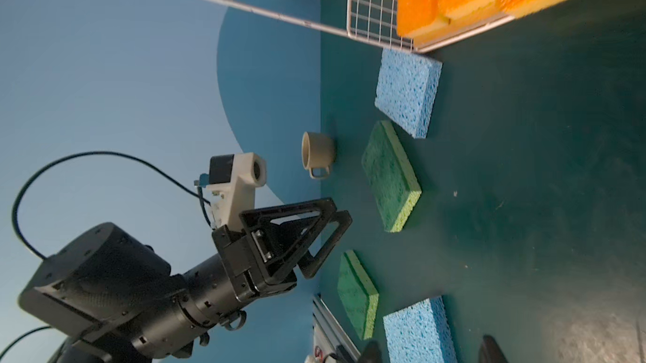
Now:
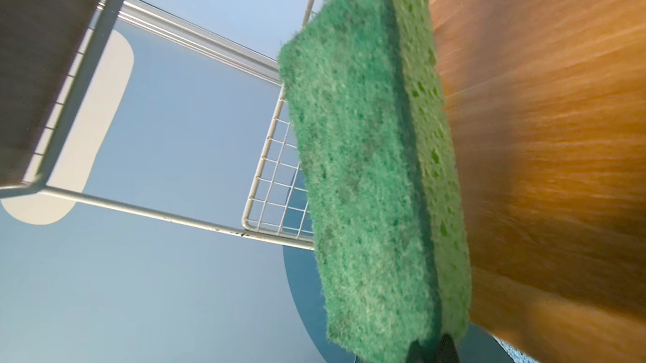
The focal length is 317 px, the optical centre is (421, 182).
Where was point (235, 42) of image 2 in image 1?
out of view
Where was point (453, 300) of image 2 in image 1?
moved
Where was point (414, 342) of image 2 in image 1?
moved
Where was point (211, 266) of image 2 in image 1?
[155, 140]
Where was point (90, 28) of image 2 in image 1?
out of view
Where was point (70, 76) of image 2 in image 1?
out of view
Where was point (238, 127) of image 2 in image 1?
out of view
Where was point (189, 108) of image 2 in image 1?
out of view
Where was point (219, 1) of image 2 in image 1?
out of view
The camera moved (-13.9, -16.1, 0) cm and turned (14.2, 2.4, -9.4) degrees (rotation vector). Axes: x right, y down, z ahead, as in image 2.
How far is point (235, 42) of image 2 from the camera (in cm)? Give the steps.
Same point in image 1: out of view, so can't triangulate
Depth by eye: about 63.1 cm
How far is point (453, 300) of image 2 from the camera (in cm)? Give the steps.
Same point in image 1: it moved, so can't triangulate
Depth by eye: about 8.9 cm
